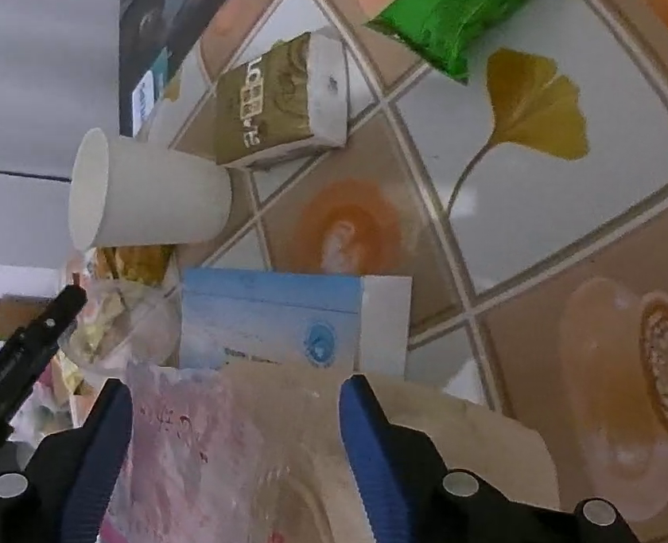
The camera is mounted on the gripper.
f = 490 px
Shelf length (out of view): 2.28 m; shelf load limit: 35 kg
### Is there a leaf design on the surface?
Yes, a yellow one.

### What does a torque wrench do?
It tightens a fastener to a chosen amount of torque.

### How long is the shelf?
The shelf is 2.28 m long.

### What's the range from the camera to the light blue packet at pixel (270, 318)?
about 0.192 m

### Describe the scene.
A gripper with dark blue pads reaches over a cluttered surface with a tile pattern, partly decorated with a yellow ginkgo leaf. A white cup, a gold-brown pack, a blue and white packet and a green wrapper lie on it. A pinkish plastic package and a tan item sit near the gripper's jaws.

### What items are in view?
White cup, gold-brown pack, blue packet, green wrapper, clear plastic container, pinkish package

